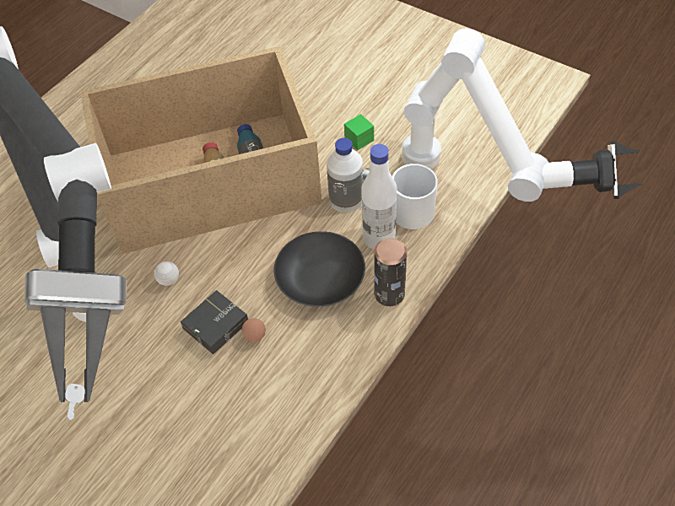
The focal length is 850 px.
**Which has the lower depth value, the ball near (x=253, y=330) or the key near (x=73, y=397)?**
the key

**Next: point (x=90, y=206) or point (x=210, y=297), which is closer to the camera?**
point (x=90, y=206)

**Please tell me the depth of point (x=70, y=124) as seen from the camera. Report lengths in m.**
1.74 m

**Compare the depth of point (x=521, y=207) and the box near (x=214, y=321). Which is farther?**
point (x=521, y=207)

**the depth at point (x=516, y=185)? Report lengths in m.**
1.42 m

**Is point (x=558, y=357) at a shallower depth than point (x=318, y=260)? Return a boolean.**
false

